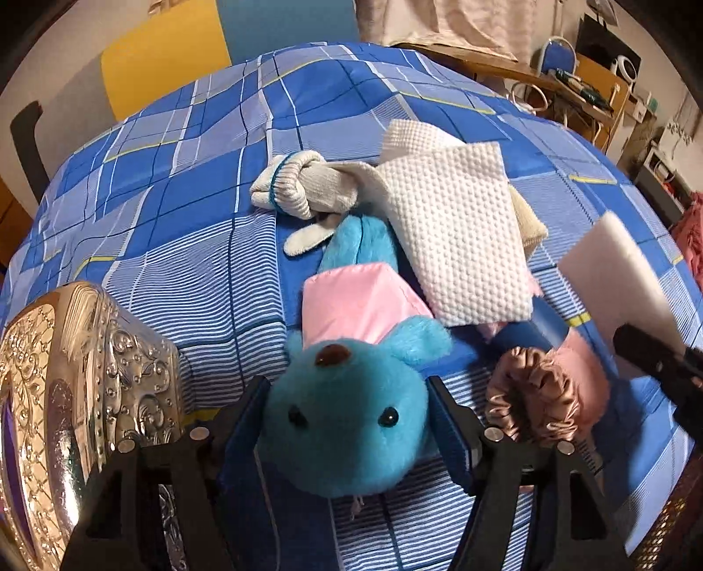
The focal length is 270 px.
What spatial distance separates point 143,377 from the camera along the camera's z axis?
92 millimetres

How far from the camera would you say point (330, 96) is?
11.44 inches

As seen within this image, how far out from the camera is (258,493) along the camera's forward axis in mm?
113

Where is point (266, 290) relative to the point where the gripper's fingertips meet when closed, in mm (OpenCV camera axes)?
(-49, -45, 33)

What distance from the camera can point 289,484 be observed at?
0.378 feet

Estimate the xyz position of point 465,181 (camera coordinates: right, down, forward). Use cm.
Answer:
(6.5, -6.8, 12.5)

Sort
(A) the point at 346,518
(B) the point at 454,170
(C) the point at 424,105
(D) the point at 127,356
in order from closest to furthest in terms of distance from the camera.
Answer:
(D) the point at 127,356, (A) the point at 346,518, (B) the point at 454,170, (C) the point at 424,105

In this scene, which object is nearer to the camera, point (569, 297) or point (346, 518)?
point (346, 518)

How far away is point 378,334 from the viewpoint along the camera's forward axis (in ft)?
0.384

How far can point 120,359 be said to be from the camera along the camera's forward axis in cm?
7.9

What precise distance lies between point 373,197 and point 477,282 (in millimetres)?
77

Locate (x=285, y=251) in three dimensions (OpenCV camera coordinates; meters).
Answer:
(-0.042, -0.039, 0.183)

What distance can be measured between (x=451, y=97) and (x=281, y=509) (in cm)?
47.3

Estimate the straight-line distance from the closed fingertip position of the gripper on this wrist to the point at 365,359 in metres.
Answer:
0.041

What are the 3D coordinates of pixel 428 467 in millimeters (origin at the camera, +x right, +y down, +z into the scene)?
(43, 82, 116)

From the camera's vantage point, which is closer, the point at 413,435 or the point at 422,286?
the point at 413,435

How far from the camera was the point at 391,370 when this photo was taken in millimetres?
94

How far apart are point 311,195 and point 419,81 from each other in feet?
1.006

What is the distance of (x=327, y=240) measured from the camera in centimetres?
18.8

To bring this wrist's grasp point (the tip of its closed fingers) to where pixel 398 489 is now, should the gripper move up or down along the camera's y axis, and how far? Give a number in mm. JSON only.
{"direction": "down", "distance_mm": 58}

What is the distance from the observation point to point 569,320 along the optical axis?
145 mm

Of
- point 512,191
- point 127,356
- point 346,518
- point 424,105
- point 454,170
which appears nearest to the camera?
point 127,356

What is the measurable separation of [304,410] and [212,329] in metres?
0.102

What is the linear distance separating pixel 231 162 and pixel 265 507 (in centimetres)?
31.5

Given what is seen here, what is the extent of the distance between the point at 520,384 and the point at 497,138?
0.882ft

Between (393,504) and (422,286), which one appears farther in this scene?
(422,286)

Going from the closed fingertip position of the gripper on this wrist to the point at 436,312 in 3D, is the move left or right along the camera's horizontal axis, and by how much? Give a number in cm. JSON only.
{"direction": "right", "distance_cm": 5.1}
